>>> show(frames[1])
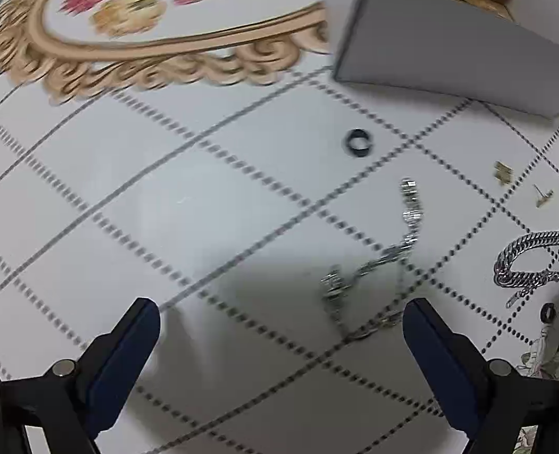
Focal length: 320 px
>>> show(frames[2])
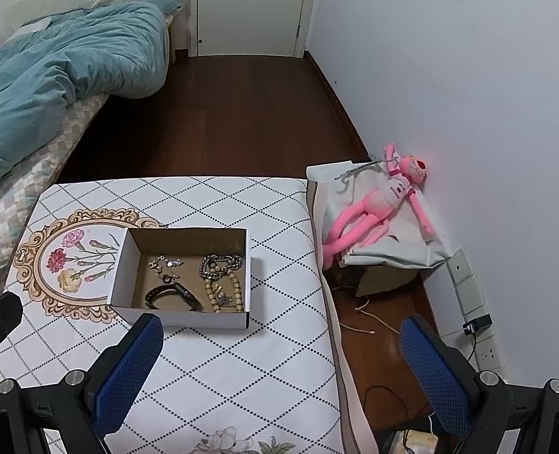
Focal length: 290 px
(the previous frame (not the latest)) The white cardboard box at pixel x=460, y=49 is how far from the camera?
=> Depth: 113 mm.
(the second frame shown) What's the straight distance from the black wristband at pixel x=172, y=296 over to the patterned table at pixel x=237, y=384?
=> 153 mm
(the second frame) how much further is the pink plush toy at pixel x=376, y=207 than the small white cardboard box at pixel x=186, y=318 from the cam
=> It's 512 mm deeper.
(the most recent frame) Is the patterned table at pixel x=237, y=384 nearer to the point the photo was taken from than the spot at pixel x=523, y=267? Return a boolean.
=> True
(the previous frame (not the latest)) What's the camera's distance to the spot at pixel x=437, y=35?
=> I'd say 107 mm.
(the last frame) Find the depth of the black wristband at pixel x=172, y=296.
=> About 381 mm.
